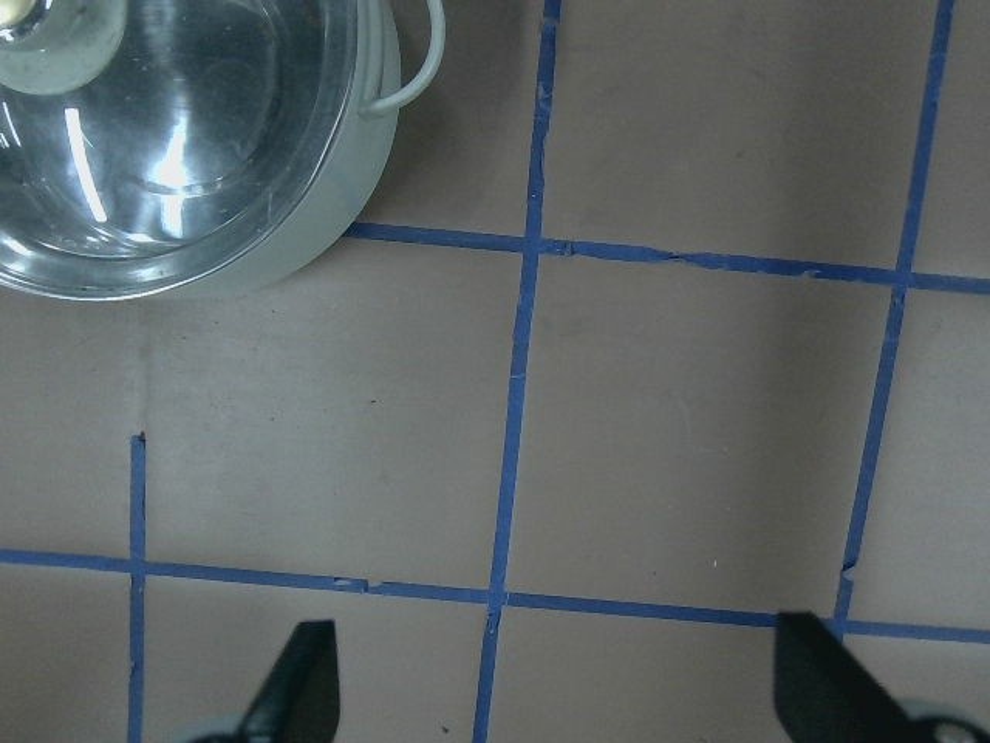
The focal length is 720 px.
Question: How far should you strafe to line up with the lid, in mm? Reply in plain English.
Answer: To be in line with the lid, the fingertips should slide 186 mm to the left.

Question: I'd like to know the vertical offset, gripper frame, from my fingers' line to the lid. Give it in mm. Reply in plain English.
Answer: From the hand camera's perspective, the lid is offset from the gripper centerline by 164 mm up.

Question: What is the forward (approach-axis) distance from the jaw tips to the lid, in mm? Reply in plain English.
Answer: In the pointing direction, the distance still to close between the jaws and the lid is 263 mm.

